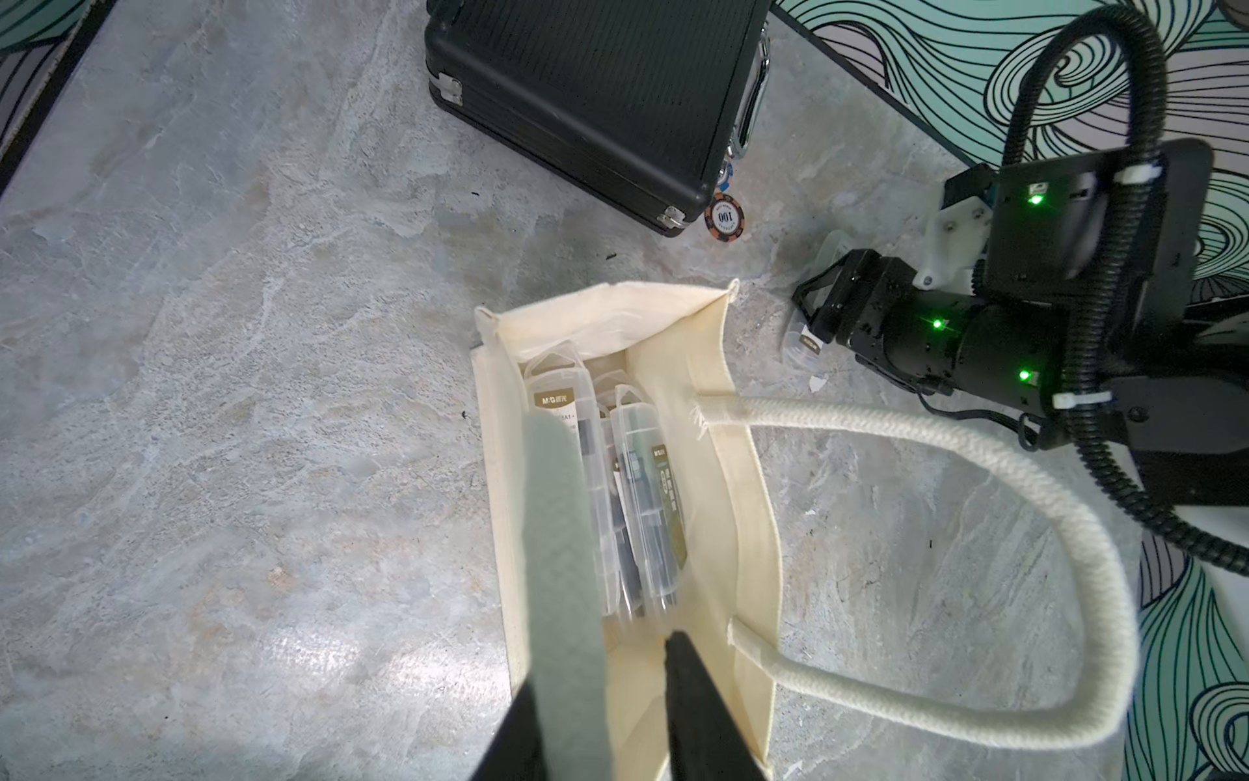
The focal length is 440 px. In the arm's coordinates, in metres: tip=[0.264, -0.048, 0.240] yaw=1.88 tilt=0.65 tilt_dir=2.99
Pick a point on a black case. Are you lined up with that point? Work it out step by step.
Black case: at (605, 85)
Going straight down, the gripper lands at: (511, 506)
Gap right in the picture ≈ 0.053 m
Gap up in the picture ≈ 0.276 m
Picture right, in the arm's axes = (cos(yaw), sin(yaw)) = (cos(1.88), sin(1.88)) = (-0.304, 0.953)
Picture up, in the arm's axes = (-sin(yaw), cos(yaw)) = (-0.953, -0.304)
Move = gap right * picture right + gap up * picture up = 0.053 * (-0.304, 0.953) + 0.276 * (-0.953, -0.304) = (-0.279, -0.033) m
Goal = tip + move = (0.264, -0.048) + (-0.279, -0.033) = (-0.015, -0.081) m
Length of the move = sqrt((-0.279)^2 + (-0.033)^2) = 0.281 m
Lined up (within 0.02 m)? 0.281 >= 0.02, so no
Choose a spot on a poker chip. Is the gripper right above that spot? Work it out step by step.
Poker chip: at (726, 218)
Going straight down, the gripper lands at: (511, 506)
Gap right in the picture ≈ 0.186 m
Gap up in the picture ≈ 0.234 m
Picture right, in the arm's axes = (cos(yaw), sin(yaw)) = (cos(1.88), sin(1.88)) = (-0.304, 0.953)
Picture up, in the arm's axes = (-sin(yaw), cos(yaw)) = (-0.953, -0.304)
Move = gap right * picture right + gap up * picture up = 0.186 * (-0.304, 0.953) + 0.234 * (-0.953, -0.304) = (-0.280, 0.106) m
Goal = tip + move = (0.264, -0.048) + (-0.280, 0.106) = (-0.016, 0.058) m
Length of the move = sqrt((-0.280)^2 + 0.106^2) = 0.299 m
Lined up (within 0.02 m)? 0.299 >= 0.02, so no
